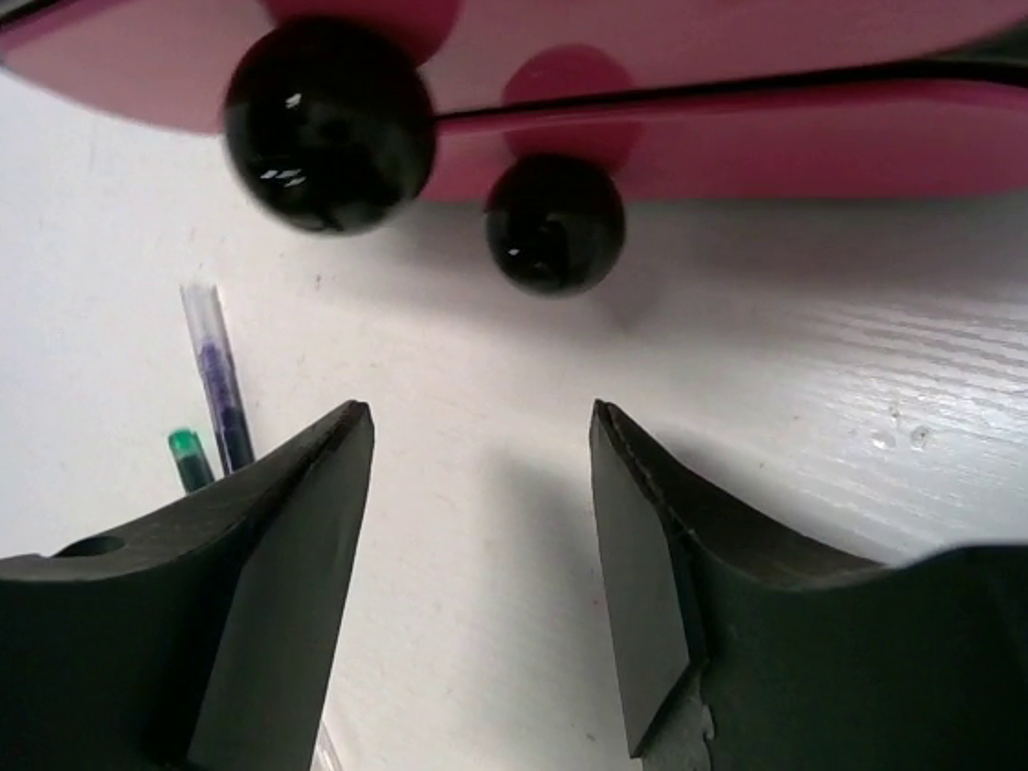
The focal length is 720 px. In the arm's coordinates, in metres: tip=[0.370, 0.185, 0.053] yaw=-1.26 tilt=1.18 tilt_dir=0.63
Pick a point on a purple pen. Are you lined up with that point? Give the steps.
Purple pen: at (202, 301)
Going straight down, the gripper lands at: (585, 431)
Error right in the image: about -0.178 m
Error up in the image: about 0.056 m
Image right, in the arm's axes = (cos(yaw), sin(yaw)) = (cos(-1.26), sin(-1.26)) = (0.306, -0.952)
Image up, in the arm's axes = (-sin(yaw), cos(yaw)) = (0.952, 0.306)
Move = error right * image right + error up * image up = -0.178 * (0.306, -0.952) + 0.056 * (0.952, 0.306) = (-0.001, 0.187) m
Goal = tip + move = (0.370, 0.185) + (-0.001, 0.187) = (0.369, 0.372) m
Distance to move = sqrt((-0.001)^2 + 0.187^2) = 0.187 m
Lined up (within 0.02 m)? 0.187 >= 0.02, so no
